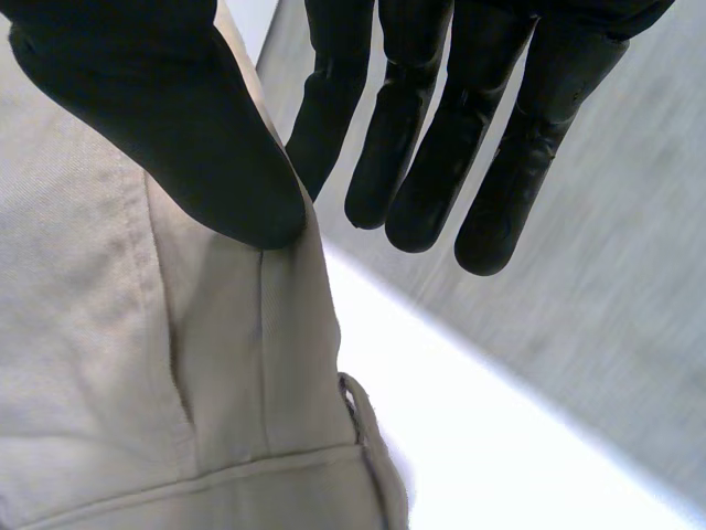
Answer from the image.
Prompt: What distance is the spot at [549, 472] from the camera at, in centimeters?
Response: 55.5 cm

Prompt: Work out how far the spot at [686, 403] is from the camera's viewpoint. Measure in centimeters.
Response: 58.1 cm

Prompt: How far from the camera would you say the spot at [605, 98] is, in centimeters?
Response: 61.4 cm

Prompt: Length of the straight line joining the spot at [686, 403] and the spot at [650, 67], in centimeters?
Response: 45.7 cm

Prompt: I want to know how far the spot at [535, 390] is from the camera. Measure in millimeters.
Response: 687 mm

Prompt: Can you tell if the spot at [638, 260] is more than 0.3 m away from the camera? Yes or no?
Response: yes

